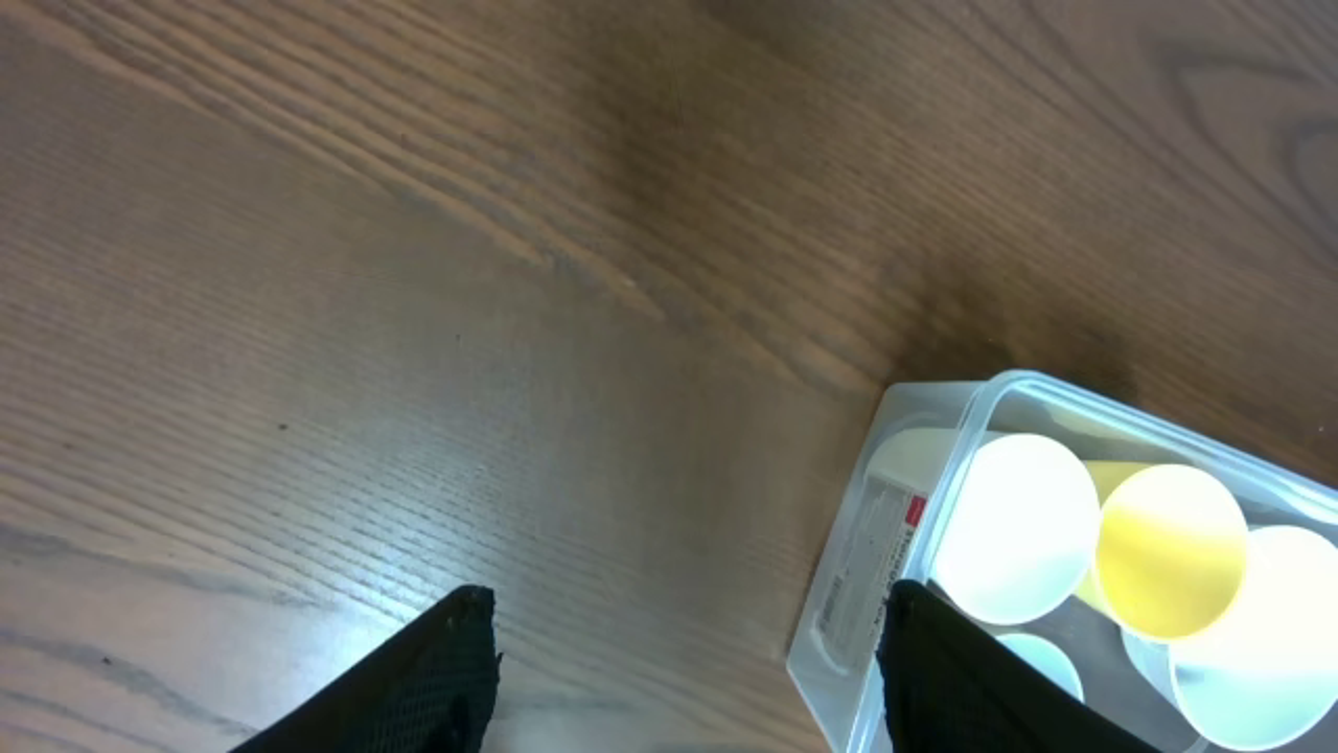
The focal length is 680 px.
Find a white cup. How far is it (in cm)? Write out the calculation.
Location: (1014, 555)
Edges: (992, 621), (1055, 440)
Apparent size = √((1055 − 992)² + (621 − 440)²) = 192 px
Real size ≈ 7.8 cm
Depth = focal length × real size ÷ apparent size = 680 × 7.8 ÷ 192 = 27.6 cm
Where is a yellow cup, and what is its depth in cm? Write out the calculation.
Location: (1163, 578)
Edges: (1157, 641), (1168, 465)
Apparent size = √((1168 − 1157)² + (641 − 465)²) = 176 px
Real size ≈ 7.6 cm
Depth = focal length × real size ÷ apparent size = 680 × 7.6 ÷ 176 = 29.4 cm
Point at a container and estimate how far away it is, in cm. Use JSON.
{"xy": [893, 519], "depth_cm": 28.7}
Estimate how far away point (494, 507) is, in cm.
31.8
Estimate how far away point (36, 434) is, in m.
0.279
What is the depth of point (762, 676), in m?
0.350
